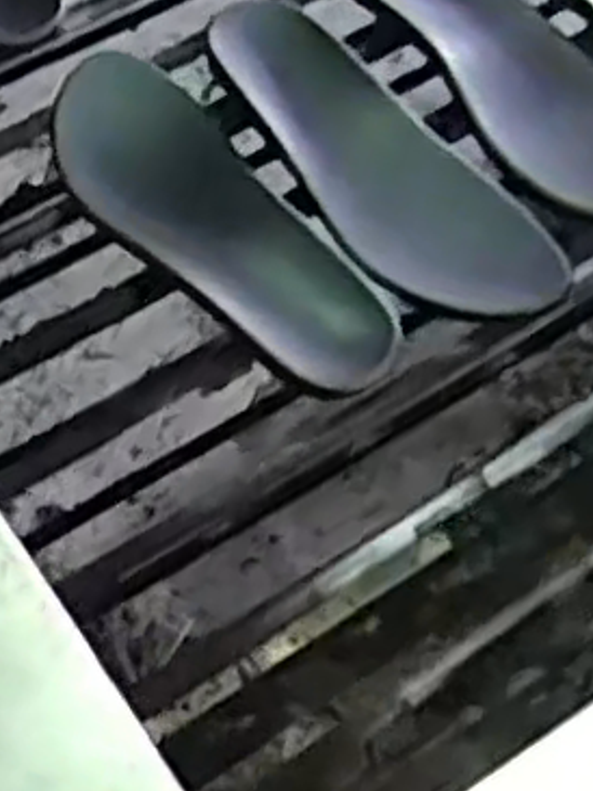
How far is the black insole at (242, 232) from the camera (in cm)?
73.7
